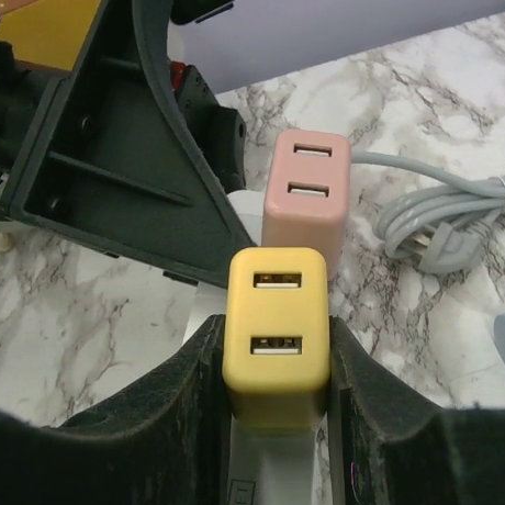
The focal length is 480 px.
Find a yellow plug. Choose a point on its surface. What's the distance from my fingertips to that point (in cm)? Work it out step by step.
Where the fingertips would meet: pixel (279, 327), depth ≈ 14.9 cm
Yellow plug: pixel (275, 361), depth ≈ 11.1 cm
Forward = object depth − fingertip depth = 11.1 − 14.9 = -3.8 cm
Right of the fingertips ≈ 0.0 cm
Down from the fingertips ≈ 0.3 cm
Total distance = √(forward² + right² + down²) = √((-3.8)² + 0.0² + 0.3²) = 3.8 cm
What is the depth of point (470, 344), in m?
0.289
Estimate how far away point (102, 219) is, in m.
0.163
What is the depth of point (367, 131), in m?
0.426
